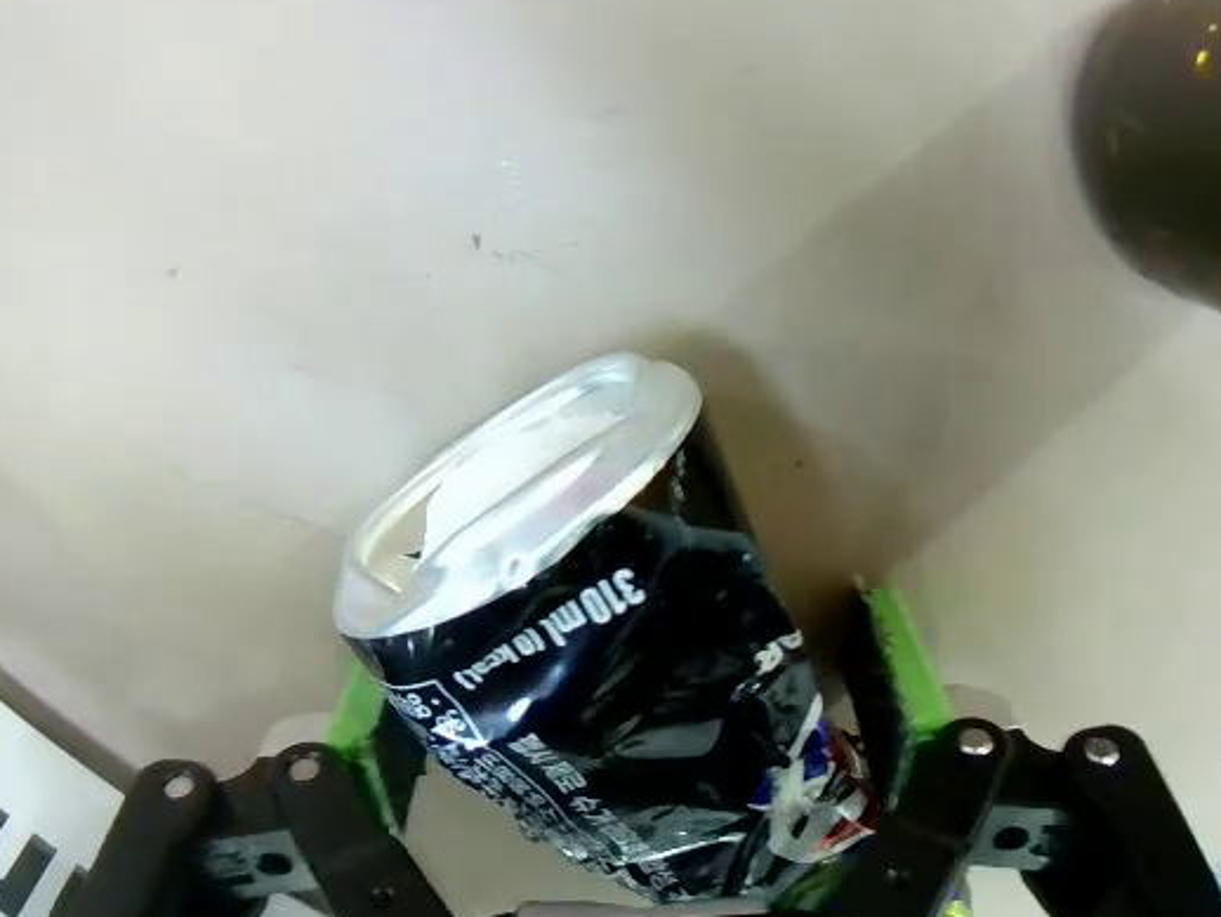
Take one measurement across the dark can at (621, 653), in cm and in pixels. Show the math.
True size ~ 4.8 cm
Opposite edges: (421, 740), (770, 590)
Apparent size = sqrt((770 - 421)**2 + (740 - 590)**2) = 380 px
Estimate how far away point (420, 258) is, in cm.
12.9
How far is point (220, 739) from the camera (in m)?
0.162
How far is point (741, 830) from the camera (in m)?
0.109
